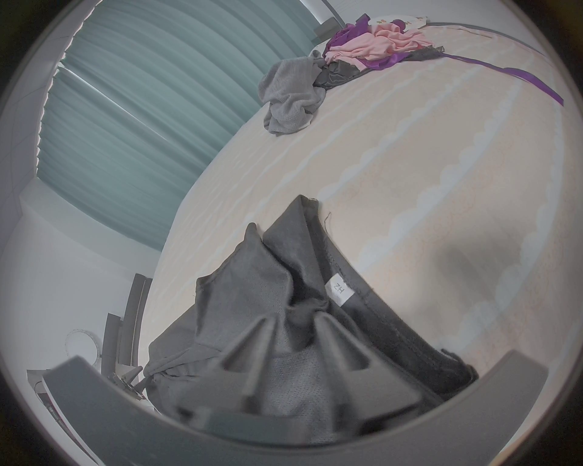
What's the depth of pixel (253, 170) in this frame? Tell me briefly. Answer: The depth is 316 mm.
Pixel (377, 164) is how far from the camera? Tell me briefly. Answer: Maybe 129 mm.
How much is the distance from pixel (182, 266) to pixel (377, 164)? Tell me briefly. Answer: Around 484 mm.
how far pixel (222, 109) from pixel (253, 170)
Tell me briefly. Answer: Close to 1338 mm.
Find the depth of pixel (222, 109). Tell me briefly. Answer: Looks like 1091 mm.
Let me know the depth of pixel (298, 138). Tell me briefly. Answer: Approximately 254 mm.
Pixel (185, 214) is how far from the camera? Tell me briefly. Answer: Maybe 728 mm.
